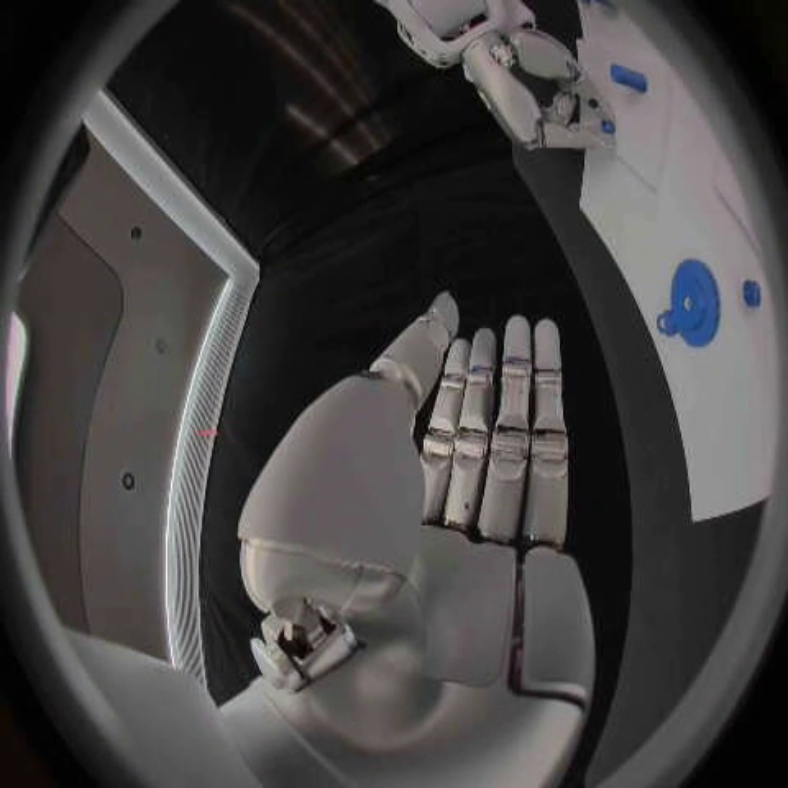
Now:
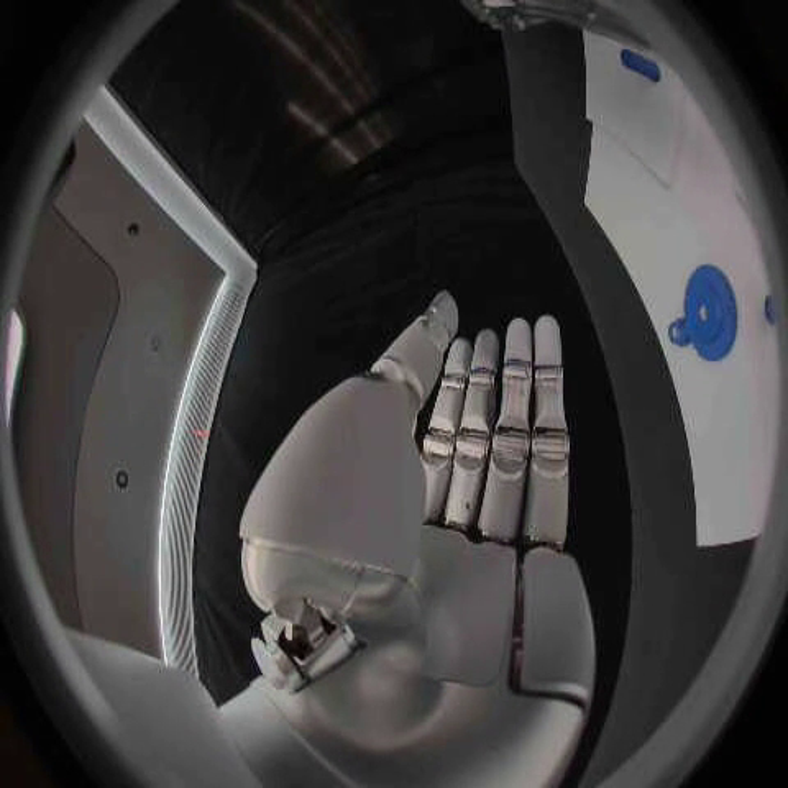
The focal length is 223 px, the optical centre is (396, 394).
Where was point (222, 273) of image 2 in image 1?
[225, 275]
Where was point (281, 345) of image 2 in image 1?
[285, 346]
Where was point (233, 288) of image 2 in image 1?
[237, 289]
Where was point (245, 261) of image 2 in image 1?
[247, 263]
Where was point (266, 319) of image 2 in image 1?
[269, 321]
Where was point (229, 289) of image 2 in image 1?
[232, 291]
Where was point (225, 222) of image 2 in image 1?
[227, 225]
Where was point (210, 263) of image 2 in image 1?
[213, 266]
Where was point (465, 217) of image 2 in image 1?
[465, 217]
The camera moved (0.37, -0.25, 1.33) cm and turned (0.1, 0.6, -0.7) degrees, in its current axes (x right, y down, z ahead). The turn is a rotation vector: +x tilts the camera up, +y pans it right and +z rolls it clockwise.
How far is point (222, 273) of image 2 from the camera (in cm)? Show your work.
In image 1: (225, 275)
Lens distortion: too large to triangulate
Estimated depth ~ 123.8 cm
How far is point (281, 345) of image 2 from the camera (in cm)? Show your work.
In image 1: (285, 346)
Lens distortion: too large to triangulate
Estimated depth ~ 109.5 cm
